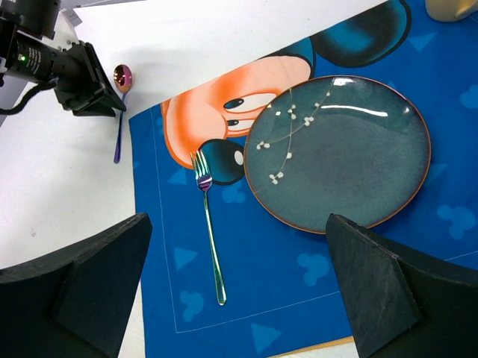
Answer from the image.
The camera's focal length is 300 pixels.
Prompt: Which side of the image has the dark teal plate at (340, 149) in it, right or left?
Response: right

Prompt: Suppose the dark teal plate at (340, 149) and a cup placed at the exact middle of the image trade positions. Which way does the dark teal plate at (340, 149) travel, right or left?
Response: left

